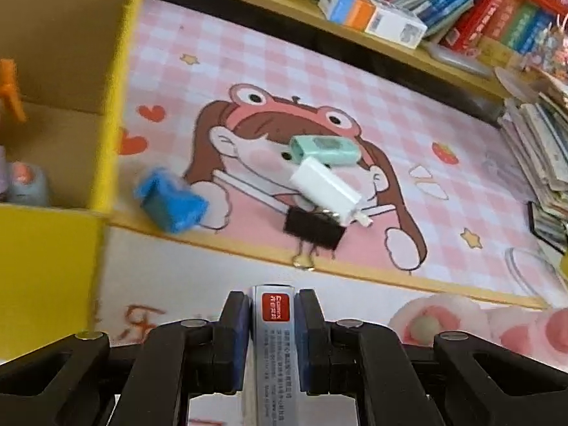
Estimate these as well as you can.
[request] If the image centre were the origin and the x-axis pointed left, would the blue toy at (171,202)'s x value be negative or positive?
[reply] Positive.
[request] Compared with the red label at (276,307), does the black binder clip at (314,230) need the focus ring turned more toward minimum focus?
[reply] No.
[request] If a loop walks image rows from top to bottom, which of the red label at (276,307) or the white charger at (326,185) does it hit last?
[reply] The red label.
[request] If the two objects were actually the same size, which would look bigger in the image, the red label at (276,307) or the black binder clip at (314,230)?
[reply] The red label.
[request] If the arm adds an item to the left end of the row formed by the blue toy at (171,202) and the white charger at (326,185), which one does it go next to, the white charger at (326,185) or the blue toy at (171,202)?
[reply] The blue toy.
